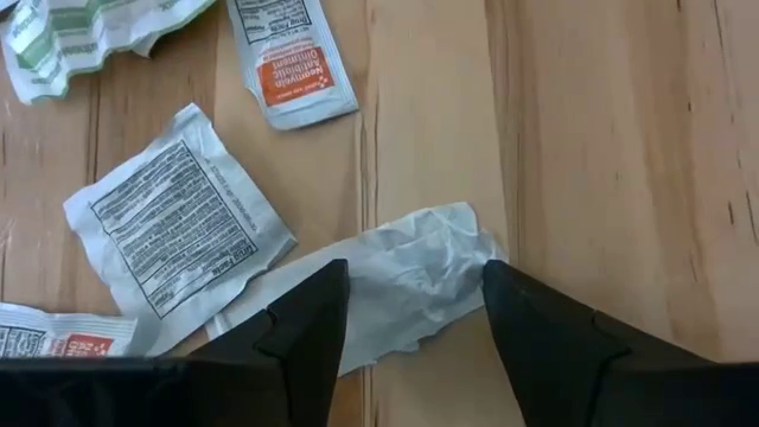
### The gripper needs to line up with the crumpled white packet at column 409, row 279; what side-to-side move does that take?
Left 0.1 inches.

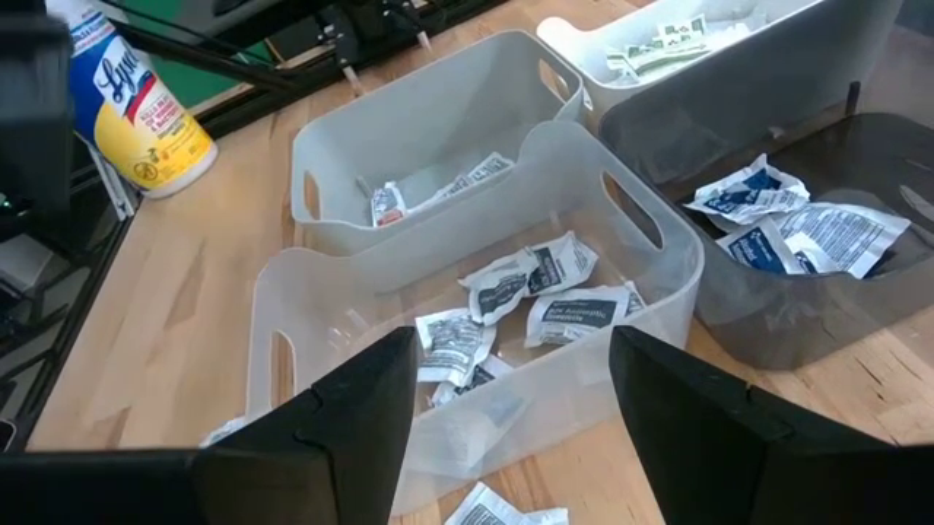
### The gripper needs to line up with the dark bin at column 796, row 232; what side-to-side move does that take?
1: right 5.5 inches 2: left 5.5 inches
1

